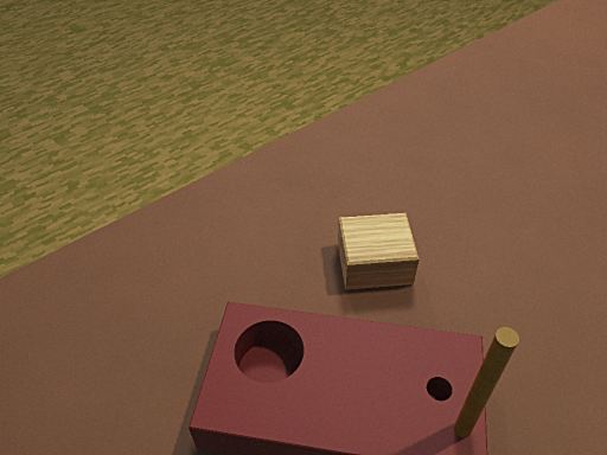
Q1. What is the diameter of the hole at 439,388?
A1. Around 10 millimetres.

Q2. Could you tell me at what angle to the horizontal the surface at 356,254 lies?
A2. Around 0 deg.

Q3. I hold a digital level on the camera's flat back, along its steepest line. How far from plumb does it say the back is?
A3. Around 48 deg.

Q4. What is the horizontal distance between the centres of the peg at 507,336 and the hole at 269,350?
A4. Around 83 millimetres.

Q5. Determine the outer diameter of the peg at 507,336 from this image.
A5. Around 7 millimetres.

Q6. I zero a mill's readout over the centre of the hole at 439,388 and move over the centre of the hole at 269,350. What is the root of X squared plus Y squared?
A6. Around 72 millimetres.

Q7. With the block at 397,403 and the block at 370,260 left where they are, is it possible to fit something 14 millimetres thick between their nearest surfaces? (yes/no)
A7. Yes.

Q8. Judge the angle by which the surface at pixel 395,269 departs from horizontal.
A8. Around 90 deg.

